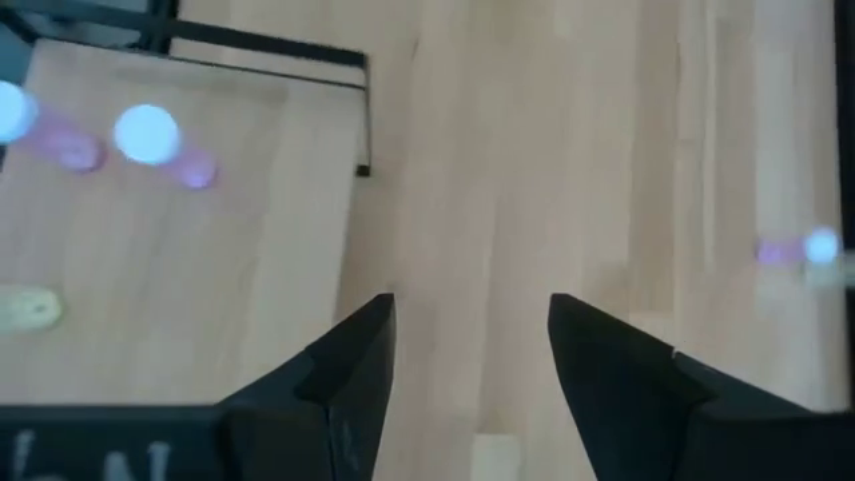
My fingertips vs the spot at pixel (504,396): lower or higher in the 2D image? Higher.
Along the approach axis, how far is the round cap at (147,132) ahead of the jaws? Approximately 10.2 centimeters.
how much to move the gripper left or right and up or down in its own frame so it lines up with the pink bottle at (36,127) 19.2 centimeters left, 3.3 centimeters up.
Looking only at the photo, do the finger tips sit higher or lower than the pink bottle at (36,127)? Lower.
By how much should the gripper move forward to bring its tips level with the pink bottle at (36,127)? Approximately 10.6 centimeters.
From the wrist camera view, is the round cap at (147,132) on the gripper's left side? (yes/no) Yes.
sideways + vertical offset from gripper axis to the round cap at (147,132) 13.8 centimeters left, 3.1 centimeters up.
